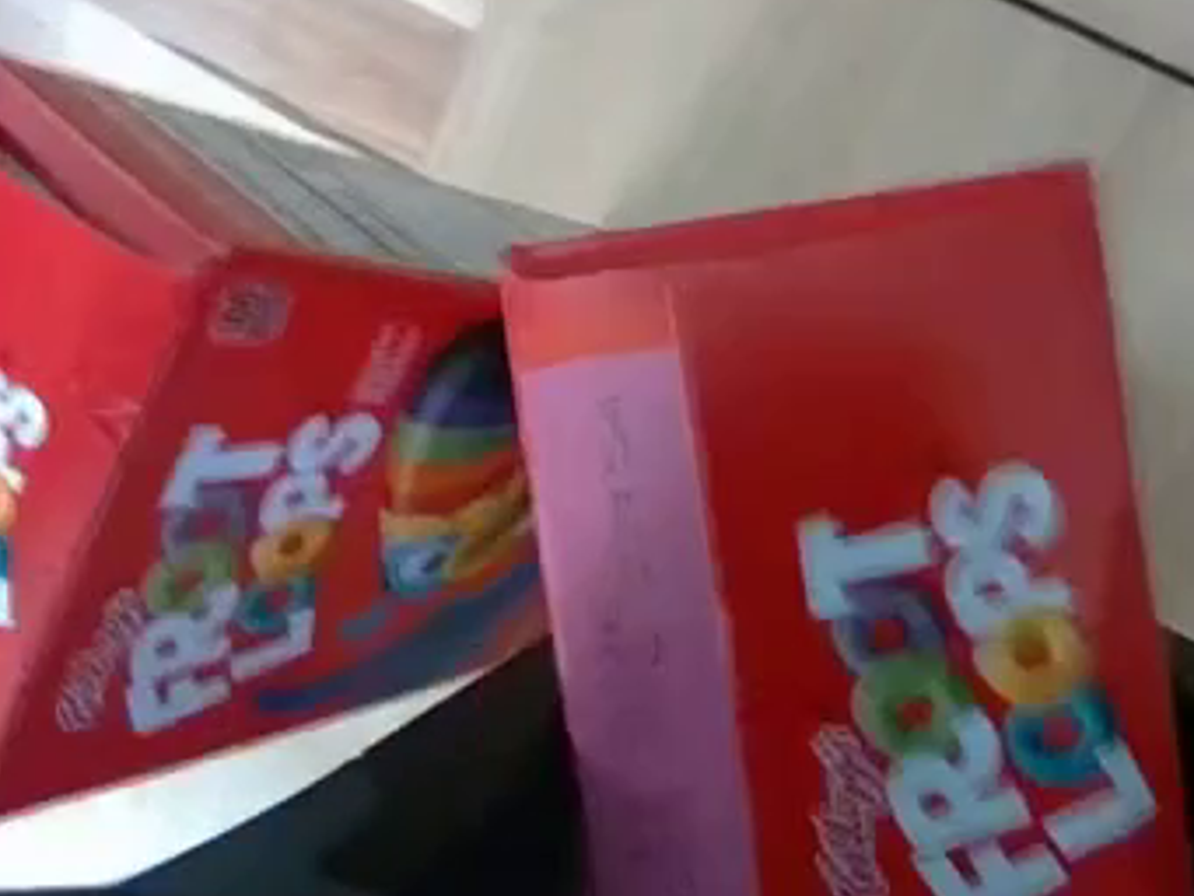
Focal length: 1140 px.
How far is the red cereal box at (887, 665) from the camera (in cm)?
7.7
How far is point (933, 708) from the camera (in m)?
0.075
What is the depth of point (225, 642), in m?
0.135
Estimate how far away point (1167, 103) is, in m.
0.183
